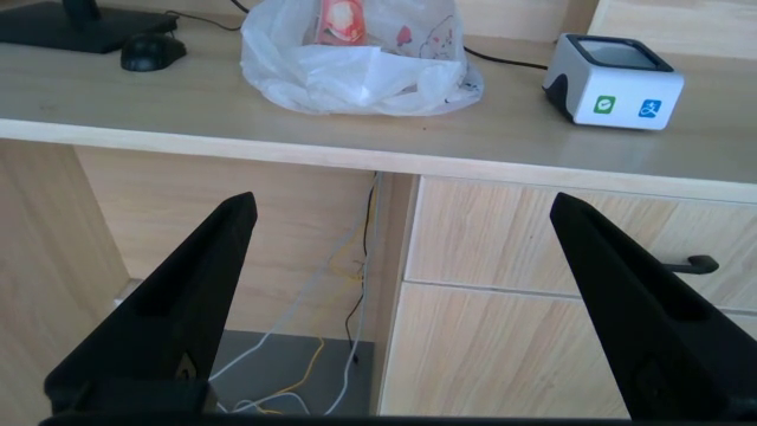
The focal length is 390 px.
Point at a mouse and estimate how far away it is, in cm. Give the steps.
Location: (150, 51)
Edge pixels: (122, 52), (186, 52)
Size in pixels = 186 - 122 = 64 px
Actual size ~ 7.1 cm
Depth = focal length * actual size / size in pixels = 390 * 7.1 / 64 = 43.3 cm
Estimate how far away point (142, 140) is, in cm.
31.1
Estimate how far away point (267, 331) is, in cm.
121.8
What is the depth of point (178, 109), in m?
0.35
